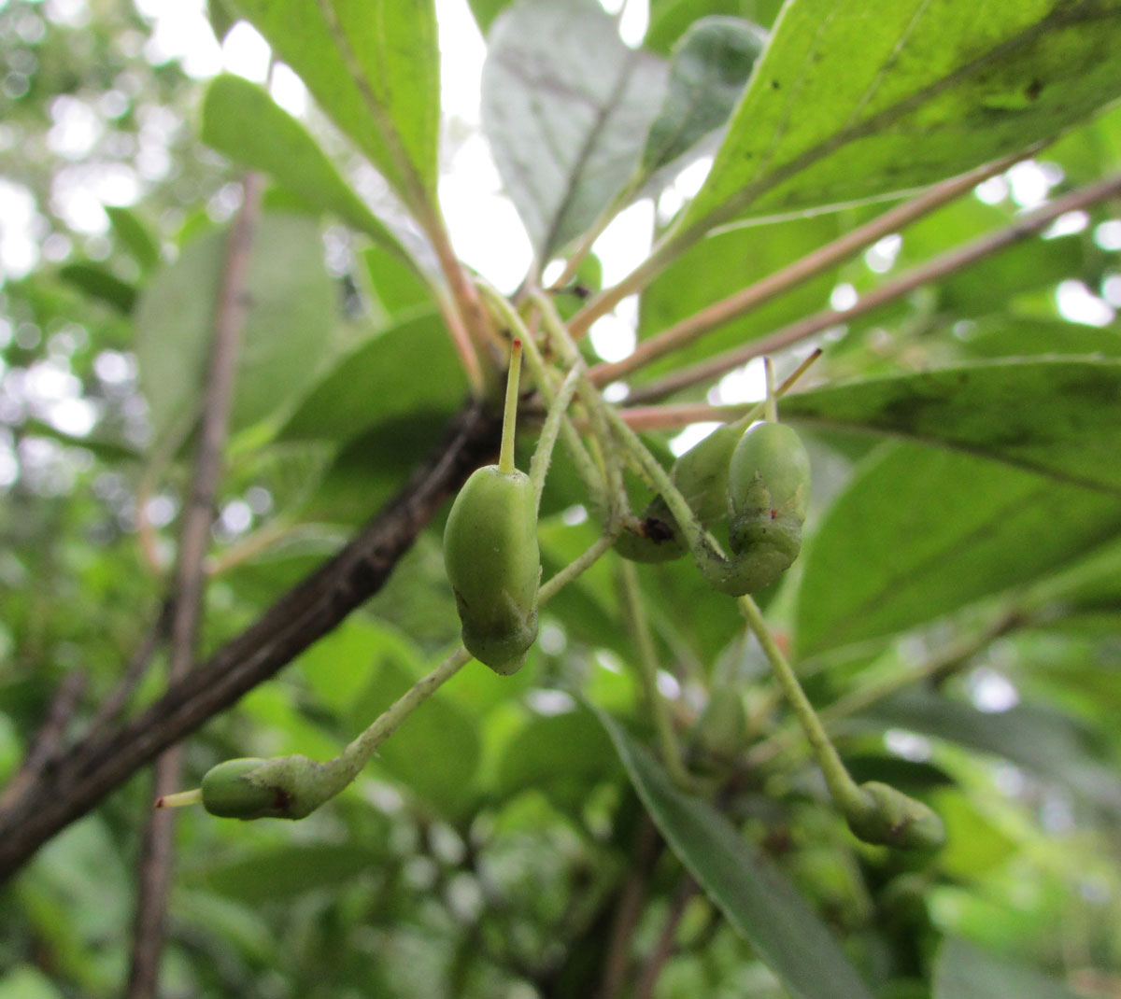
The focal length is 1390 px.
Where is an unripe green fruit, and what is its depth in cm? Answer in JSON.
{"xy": [495, 566], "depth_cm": 7.5}
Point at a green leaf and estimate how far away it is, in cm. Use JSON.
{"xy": [263, 334], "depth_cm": 15.9}
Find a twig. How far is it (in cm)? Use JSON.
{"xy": [795, 274], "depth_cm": 11.0}
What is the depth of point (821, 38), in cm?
9.5
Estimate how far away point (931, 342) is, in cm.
16.2
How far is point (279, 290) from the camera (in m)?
0.160
